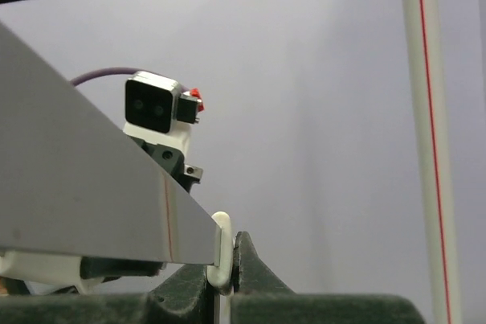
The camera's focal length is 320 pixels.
* **left or right from the gripper to the white pipe at (426, 34):** Right.
* **forward gap from fingertips along the tool axis to the white pipe at (426, 34):** 18.2 cm.
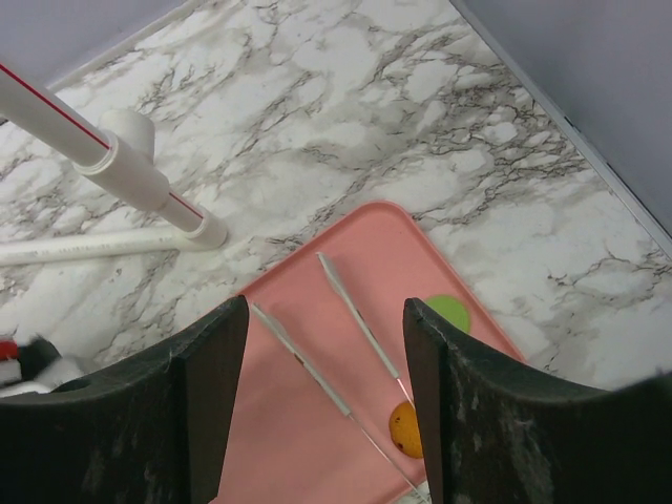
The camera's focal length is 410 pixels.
* **left or right from the gripper to the pink rectangular tray at (295, 452):** Left.
* **forward gap from fingertips along the tool axis to the pink rectangular tray at (295, 452):** 1.7 cm.
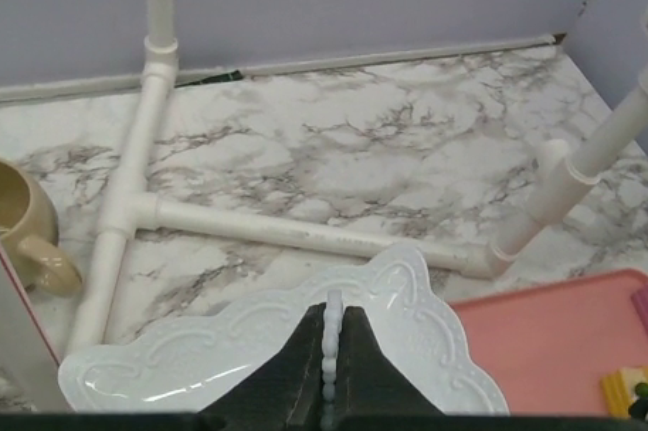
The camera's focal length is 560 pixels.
* **left or right from the gripper to the beige mug at (20, 211):** Left.
* **forward gap from fingertips along the tool axis to the beige mug at (20, 211):** 21.9 cm.
